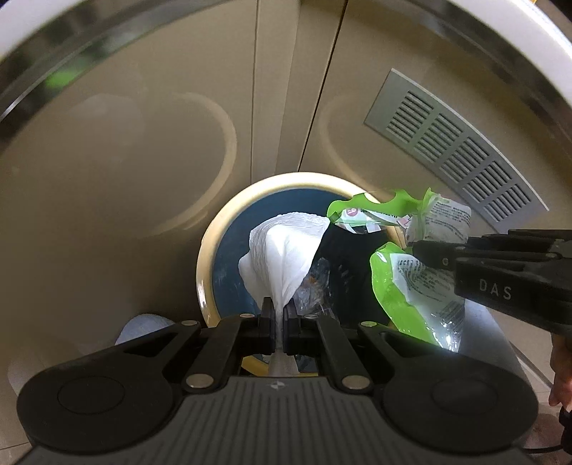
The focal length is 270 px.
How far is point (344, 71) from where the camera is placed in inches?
11.20

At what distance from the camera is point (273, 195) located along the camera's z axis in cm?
36.5

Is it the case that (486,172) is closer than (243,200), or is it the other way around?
(486,172)

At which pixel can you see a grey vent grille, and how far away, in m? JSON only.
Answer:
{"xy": [454, 150], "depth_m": 0.248}

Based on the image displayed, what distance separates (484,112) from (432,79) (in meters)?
0.066

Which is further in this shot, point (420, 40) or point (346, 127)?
point (346, 127)

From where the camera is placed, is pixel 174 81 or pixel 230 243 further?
pixel 230 243

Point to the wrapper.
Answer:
(411,286)

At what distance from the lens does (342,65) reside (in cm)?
28.0

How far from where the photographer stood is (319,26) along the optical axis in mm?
253

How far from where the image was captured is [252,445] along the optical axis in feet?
0.135

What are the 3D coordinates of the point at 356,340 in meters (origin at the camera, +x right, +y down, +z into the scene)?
(0.028, 0.038, 0.091)

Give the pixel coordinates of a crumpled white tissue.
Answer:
(282, 247)

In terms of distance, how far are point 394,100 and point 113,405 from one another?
349 mm

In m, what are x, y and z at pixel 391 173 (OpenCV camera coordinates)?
(0.157, -0.093, 0.347)

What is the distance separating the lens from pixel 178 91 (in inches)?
7.52

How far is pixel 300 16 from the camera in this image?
25.3 centimetres

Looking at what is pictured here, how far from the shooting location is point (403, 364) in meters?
0.066

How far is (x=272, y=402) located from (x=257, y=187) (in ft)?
1.005

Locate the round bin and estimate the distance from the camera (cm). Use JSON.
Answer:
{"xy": [209, 250], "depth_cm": 30.9}
